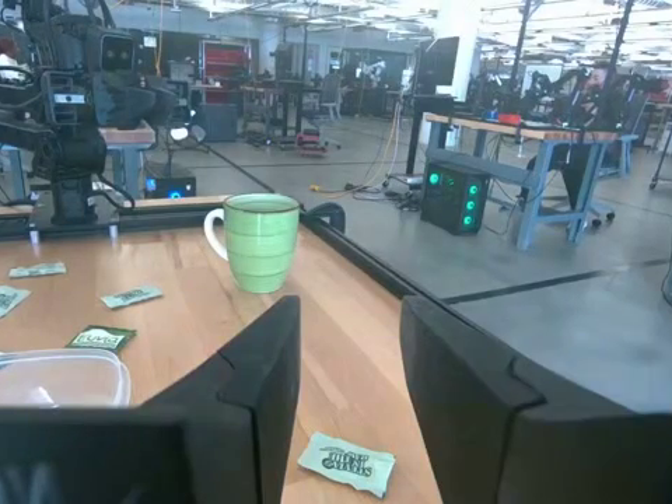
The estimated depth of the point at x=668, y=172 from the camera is 180.8 in.
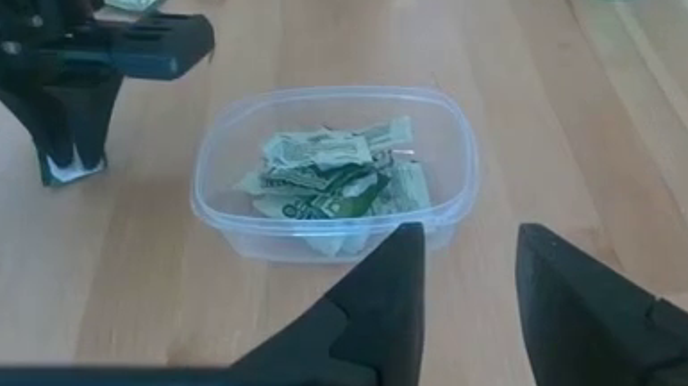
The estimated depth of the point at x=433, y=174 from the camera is 13.3 in.
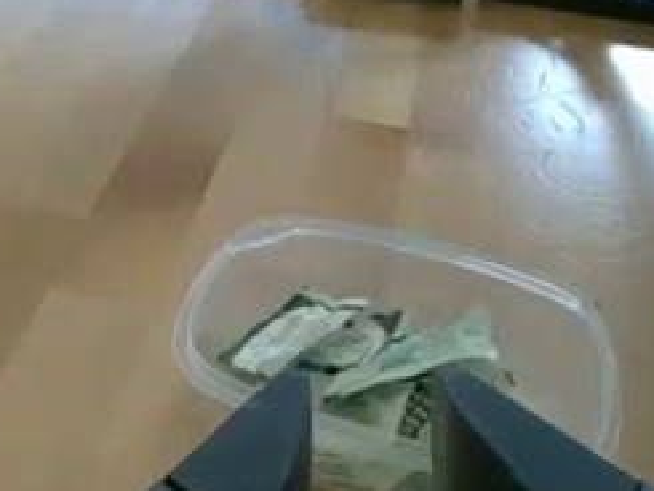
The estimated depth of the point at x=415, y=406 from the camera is 11.4 in.
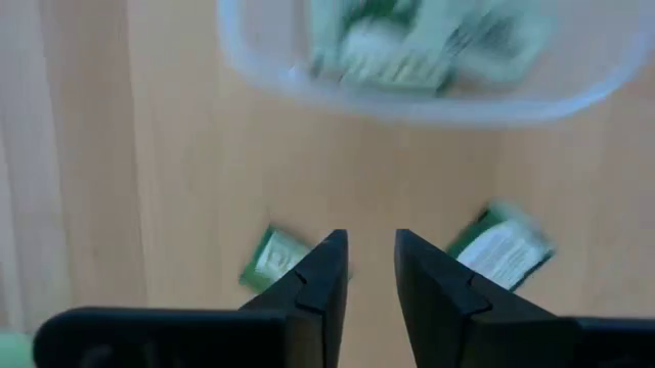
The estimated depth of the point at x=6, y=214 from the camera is 7.6 in.
